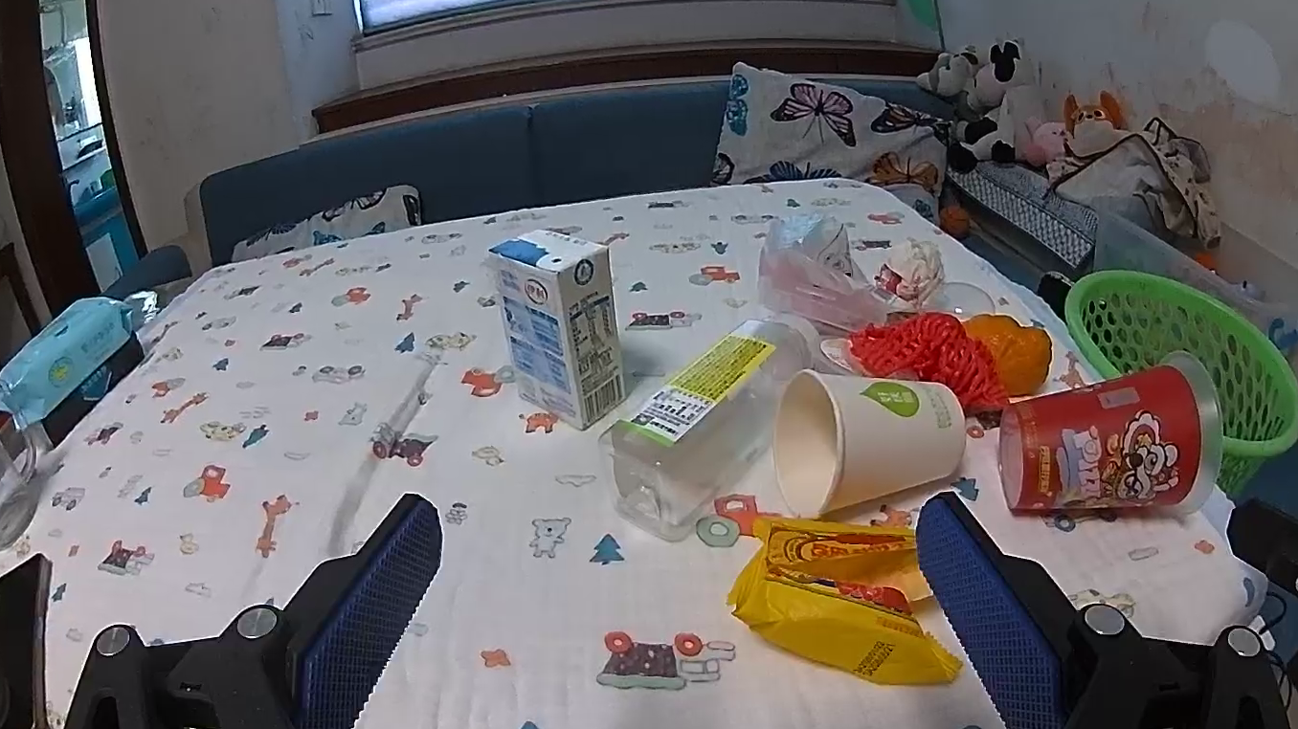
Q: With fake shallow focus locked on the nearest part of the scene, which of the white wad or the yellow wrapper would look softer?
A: the white wad
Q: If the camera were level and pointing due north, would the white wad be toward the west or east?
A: east
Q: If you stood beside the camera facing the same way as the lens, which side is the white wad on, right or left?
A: right
